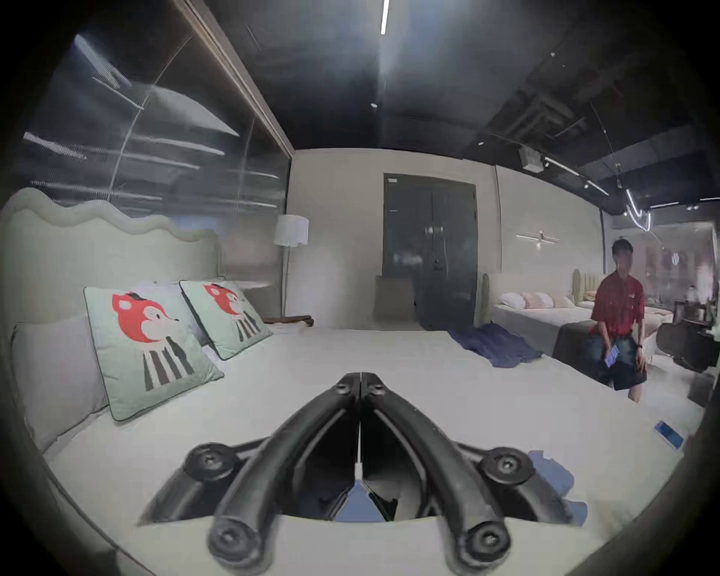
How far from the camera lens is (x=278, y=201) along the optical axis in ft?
8.365

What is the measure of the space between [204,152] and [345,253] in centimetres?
205.2

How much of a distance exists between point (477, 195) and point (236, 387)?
11.706ft

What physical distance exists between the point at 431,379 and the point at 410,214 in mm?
2561

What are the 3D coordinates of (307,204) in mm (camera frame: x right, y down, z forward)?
(-737, -1169, 2782)

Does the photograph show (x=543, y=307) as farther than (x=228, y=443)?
Yes

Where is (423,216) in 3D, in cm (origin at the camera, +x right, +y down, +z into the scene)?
(88.2, -100.4, 280.2)

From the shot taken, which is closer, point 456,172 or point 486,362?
point 486,362

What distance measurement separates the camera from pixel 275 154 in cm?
223.2

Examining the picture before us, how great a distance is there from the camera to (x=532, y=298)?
7.463 feet

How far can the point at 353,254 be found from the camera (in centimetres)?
281.4

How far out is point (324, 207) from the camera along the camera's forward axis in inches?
109.62

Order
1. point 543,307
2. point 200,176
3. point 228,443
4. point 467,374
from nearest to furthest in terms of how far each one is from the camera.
point 228,443 < point 467,374 < point 200,176 < point 543,307

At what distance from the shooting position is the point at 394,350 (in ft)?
3.141

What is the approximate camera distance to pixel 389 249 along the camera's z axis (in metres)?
2.826

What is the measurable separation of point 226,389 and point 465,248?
3.150 meters

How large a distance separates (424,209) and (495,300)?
5.341ft

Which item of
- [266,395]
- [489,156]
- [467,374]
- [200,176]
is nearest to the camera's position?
[266,395]

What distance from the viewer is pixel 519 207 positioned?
2734 millimetres

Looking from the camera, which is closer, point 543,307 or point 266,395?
point 266,395

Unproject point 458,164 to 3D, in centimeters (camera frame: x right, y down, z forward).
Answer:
(152.9, -192.7, 274.1)

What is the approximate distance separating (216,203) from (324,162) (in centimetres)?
196.3

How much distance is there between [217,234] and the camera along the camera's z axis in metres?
1.369
